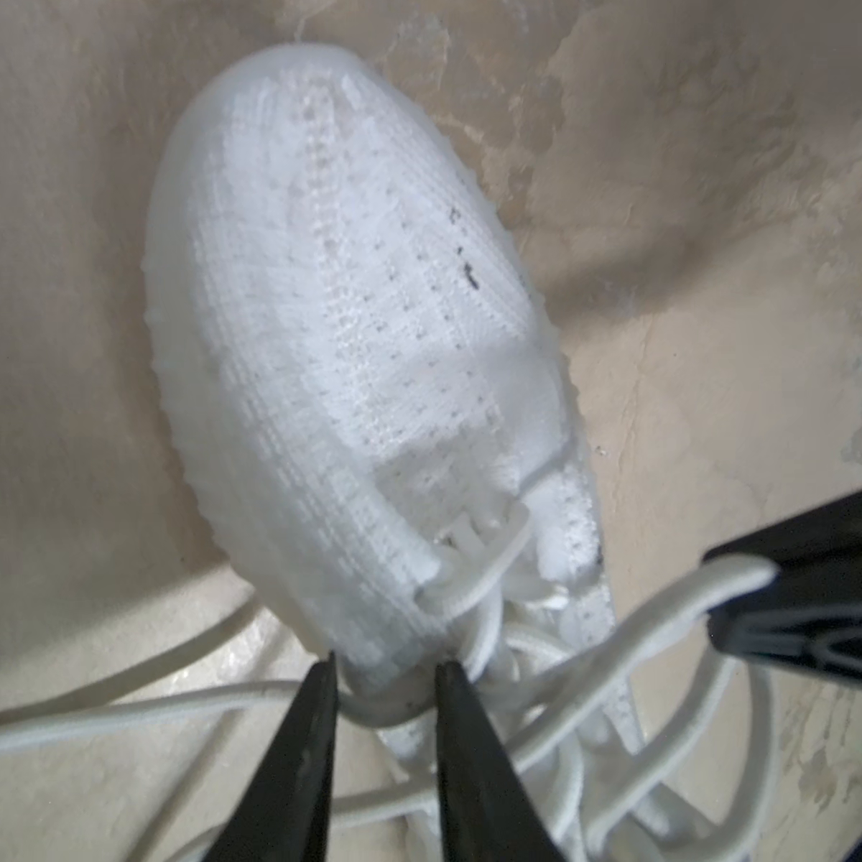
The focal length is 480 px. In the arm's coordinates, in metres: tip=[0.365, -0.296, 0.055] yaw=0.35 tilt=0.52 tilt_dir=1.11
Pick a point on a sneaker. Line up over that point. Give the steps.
Sneaker: at (368, 393)
Where the gripper would land: (381, 695)
Error right in the image ≈ 0.002 m
Error up in the image ≈ 0.055 m
Image right, in the arm's axes = (cos(yaw), sin(yaw)) = (cos(0.35), sin(0.35)) = (0.939, 0.343)
Image up, in the arm's axes = (-sin(yaw), cos(yaw)) = (-0.343, 0.939)
Move = error right * image right + error up * image up = 0.002 * (0.939, 0.343) + 0.055 * (-0.343, 0.939) = (-0.017, 0.052) m
Target = tip + move = (0.365, -0.296) + (-0.017, 0.052) = (0.348, -0.244) m
Length of the move = sqrt((-0.017)^2 + 0.052^2) = 0.055 m
Lined up to begin with (within 0.02 m)? 0.055 >= 0.02, so no
